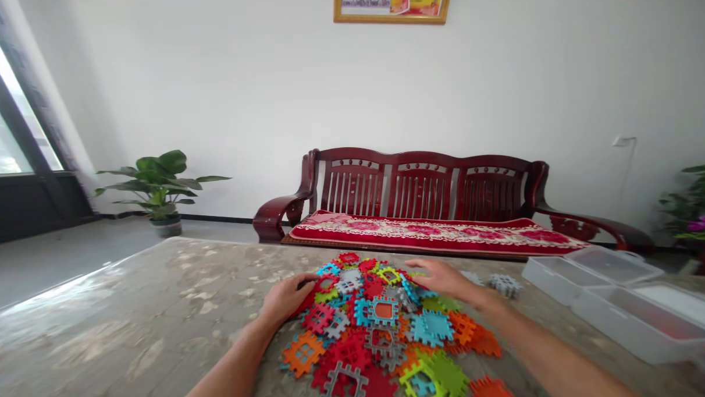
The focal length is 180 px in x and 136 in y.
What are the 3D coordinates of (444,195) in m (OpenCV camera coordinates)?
(0.689, -0.026, 1.341)

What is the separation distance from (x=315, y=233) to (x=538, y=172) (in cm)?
158.4

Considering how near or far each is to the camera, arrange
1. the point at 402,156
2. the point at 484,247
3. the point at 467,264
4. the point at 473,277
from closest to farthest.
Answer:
1. the point at 473,277
2. the point at 467,264
3. the point at 484,247
4. the point at 402,156

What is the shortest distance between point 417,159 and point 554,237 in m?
1.04

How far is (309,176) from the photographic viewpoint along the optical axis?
1.35 m

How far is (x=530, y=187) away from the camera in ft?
4.19

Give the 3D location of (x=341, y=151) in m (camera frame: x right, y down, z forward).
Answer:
(-0.082, -0.458, 1.330)

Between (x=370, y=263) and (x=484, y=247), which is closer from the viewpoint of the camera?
(x=370, y=263)

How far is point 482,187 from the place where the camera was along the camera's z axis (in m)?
1.31

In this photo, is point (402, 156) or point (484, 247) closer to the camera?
point (484, 247)

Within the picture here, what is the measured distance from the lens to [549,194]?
365.1 centimetres

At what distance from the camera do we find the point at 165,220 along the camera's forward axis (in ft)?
5.25

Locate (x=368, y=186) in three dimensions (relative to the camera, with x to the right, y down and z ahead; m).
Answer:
(0.121, -0.118, 1.362)

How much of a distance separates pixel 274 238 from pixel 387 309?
715mm

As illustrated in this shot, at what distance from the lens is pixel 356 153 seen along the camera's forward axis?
4.350ft

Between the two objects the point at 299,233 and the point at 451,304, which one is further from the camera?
the point at 299,233

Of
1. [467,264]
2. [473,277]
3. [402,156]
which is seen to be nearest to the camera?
[473,277]

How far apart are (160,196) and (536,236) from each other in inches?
102.22

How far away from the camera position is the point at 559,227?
109.1cm

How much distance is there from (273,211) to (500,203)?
5.089ft

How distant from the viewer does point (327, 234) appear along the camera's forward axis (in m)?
0.95

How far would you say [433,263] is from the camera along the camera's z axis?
365mm

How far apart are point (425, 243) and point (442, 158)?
2.814 feet
